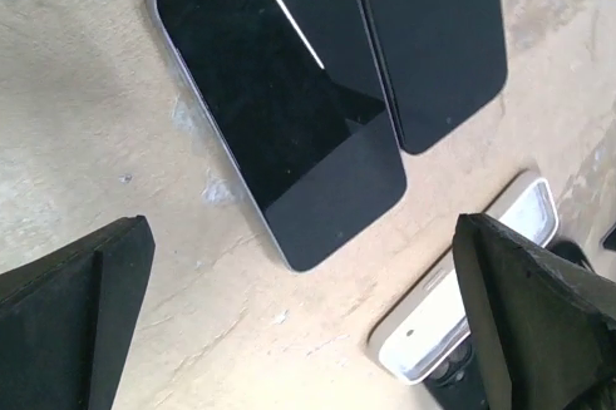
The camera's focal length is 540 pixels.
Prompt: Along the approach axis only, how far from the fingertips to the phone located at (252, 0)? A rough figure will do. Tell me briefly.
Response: The gripper's remaining advance to be level with the phone located at (252, 0) is 7 cm.

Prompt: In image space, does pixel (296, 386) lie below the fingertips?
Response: Yes.

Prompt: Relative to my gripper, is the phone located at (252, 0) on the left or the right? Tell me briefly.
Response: To grasp the phone located at (252, 0), the jaws have to slide left.

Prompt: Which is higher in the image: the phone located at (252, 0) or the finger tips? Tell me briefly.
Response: The phone located at (252, 0) is higher in the image.

